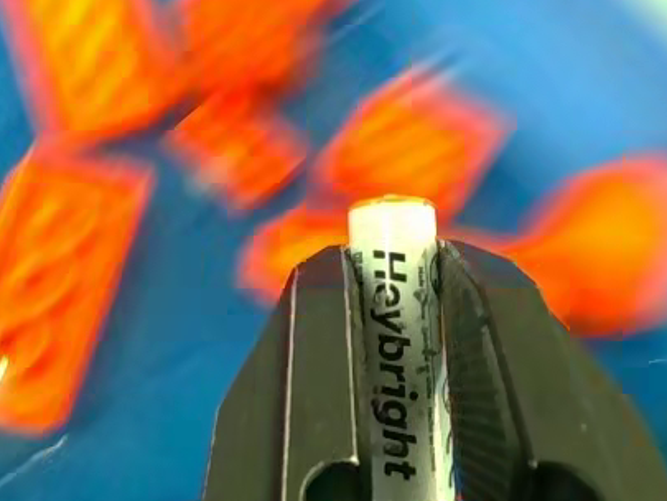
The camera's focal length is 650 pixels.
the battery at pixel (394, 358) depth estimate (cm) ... 9.3
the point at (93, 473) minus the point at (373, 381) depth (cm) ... 5.7
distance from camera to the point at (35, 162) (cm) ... 16.8
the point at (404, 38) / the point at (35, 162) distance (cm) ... 11.2
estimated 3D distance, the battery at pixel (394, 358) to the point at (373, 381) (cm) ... 0.4
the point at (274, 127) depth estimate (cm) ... 18.1
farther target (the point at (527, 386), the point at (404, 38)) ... point at (404, 38)
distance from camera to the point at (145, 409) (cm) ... 15.5
